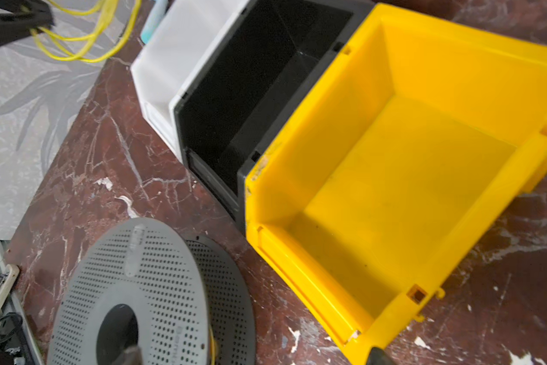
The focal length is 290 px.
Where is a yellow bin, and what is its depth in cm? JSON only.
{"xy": [434, 123], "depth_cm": 22.3}
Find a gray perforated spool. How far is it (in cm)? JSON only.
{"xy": [230, 317], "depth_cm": 26.7}
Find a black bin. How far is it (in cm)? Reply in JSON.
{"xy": [281, 43], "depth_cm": 30.9}
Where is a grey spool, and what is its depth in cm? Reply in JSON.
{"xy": [141, 269], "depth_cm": 25.4}
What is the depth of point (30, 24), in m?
0.238
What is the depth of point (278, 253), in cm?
20.9
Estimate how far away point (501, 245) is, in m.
0.184
